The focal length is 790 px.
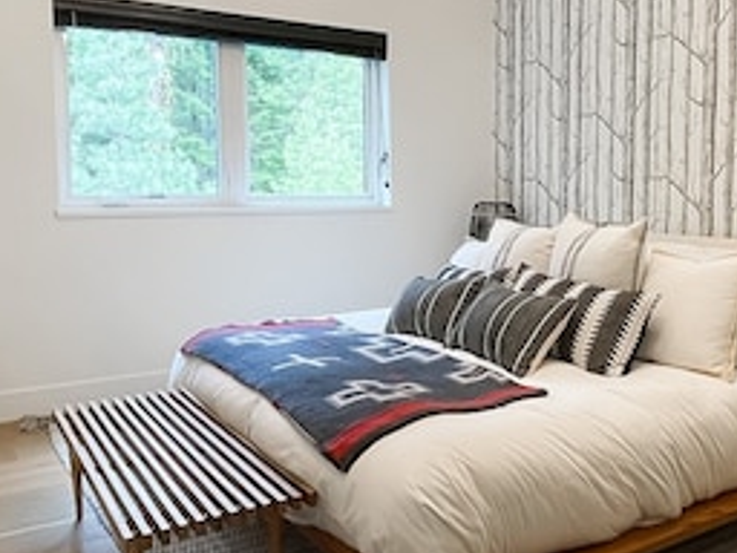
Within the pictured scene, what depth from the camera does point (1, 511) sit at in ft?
9.81

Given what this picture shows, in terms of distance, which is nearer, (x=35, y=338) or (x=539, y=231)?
(x=539, y=231)

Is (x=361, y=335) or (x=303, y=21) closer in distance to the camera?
(x=361, y=335)

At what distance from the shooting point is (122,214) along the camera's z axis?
13.6 ft

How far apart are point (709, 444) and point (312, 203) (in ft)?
9.69

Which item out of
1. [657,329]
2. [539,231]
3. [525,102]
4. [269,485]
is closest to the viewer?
[269,485]

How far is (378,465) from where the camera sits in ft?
6.20

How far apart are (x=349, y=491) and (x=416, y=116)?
3236 mm

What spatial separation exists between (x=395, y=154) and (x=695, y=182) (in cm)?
181

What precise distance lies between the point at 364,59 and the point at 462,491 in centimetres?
343

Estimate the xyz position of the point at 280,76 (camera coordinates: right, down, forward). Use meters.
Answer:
(-0.47, -1.15, 4.56)

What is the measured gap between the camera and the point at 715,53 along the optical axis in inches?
139

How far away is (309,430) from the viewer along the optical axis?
7.06 ft

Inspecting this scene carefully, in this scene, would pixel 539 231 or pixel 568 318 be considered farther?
pixel 539 231

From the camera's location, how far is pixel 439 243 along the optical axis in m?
4.98

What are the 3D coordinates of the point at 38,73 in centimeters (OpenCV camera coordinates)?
(-151, -97, 393)

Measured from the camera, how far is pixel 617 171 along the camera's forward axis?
13.6ft

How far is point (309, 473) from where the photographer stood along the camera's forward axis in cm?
212

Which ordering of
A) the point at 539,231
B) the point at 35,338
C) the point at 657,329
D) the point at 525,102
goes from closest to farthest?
the point at 657,329, the point at 539,231, the point at 35,338, the point at 525,102

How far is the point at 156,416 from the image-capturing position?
2785 millimetres

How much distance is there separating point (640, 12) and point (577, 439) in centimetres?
277

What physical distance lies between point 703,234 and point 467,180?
1.72 metres

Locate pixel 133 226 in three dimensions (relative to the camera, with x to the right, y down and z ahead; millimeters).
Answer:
(-1153, -264, 4197)
